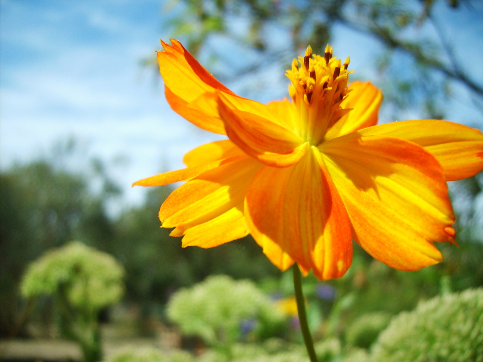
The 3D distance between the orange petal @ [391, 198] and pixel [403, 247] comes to 0.7 centimeters.
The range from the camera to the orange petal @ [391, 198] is 5.7 centimeters.
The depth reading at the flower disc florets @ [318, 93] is 6.9 centimeters.
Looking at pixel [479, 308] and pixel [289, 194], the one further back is pixel [479, 308].
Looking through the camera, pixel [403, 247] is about 5.2 centimeters away.
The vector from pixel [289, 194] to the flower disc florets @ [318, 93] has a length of 2.0 centimeters.
